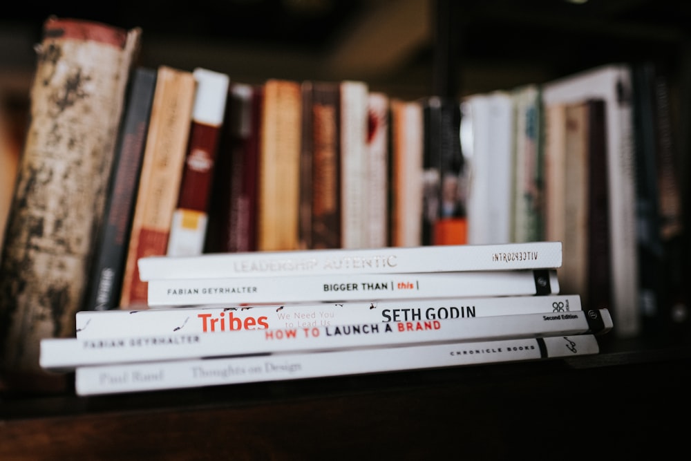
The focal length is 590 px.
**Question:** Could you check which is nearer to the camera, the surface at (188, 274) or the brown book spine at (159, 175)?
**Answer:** The surface at (188, 274).

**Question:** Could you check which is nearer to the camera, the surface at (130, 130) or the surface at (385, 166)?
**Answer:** The surface at (130, 130).

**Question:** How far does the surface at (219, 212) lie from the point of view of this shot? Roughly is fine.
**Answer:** About 51cm.

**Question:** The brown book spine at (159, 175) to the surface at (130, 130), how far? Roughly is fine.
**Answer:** About 4cm.

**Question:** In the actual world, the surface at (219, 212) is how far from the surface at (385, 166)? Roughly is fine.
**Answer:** About 15cm.

